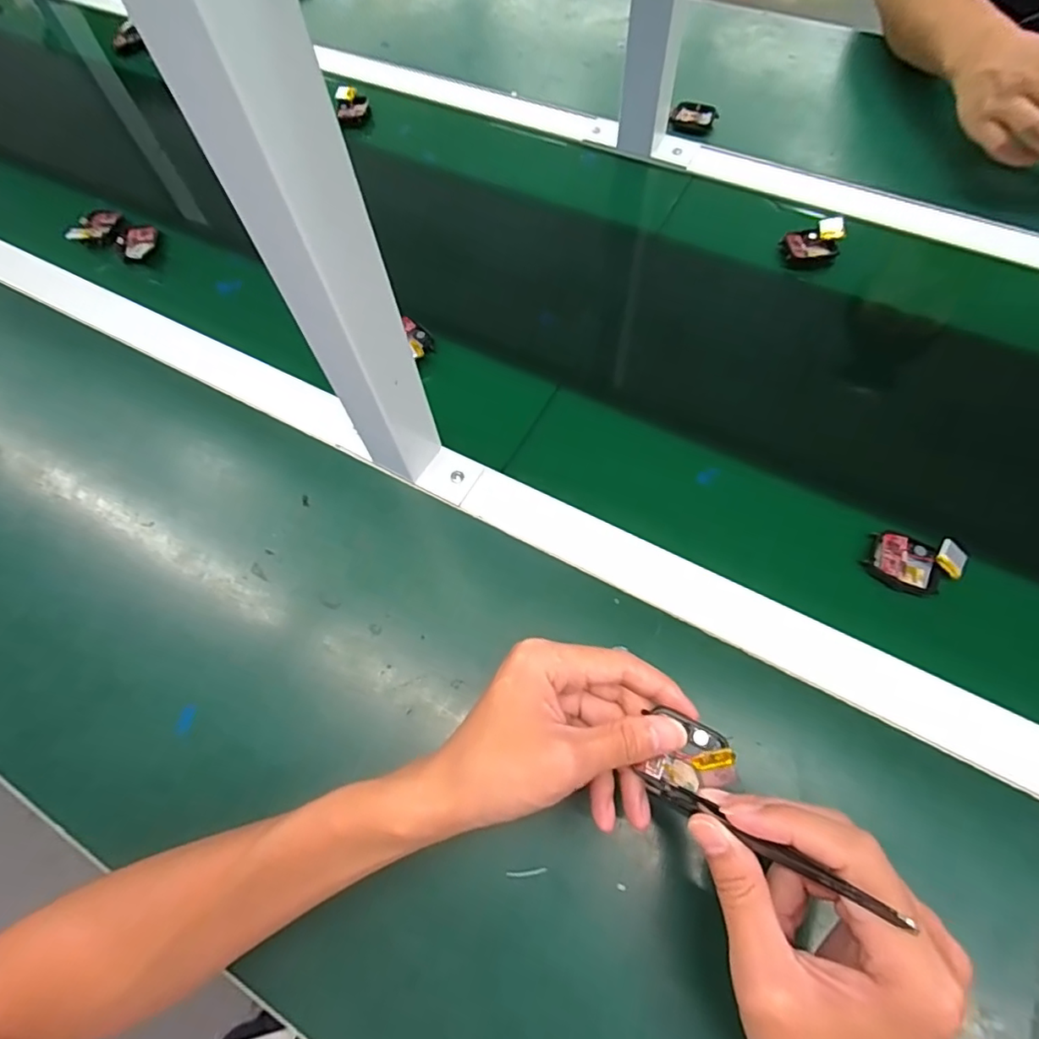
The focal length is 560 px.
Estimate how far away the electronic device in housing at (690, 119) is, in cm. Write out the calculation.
Edges: (668, 118), (718, 118)
Actual size ≈ 5.4 cm
Size in pixels = 718 − 668 = 50 px
Depth = focal length × actual size / size in pixels = 560 × 5.4 / 50 = 60.5 cm
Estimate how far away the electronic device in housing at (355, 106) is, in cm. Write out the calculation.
Edges: (351, 86), (351, 127)
Actual size ≈ 4.8 cm
Size in pixels = 127 − 86 = 41 px
Depth = focal length × actual size / size in pixels = 560 × 4.8 / 41 = 65.6 cm
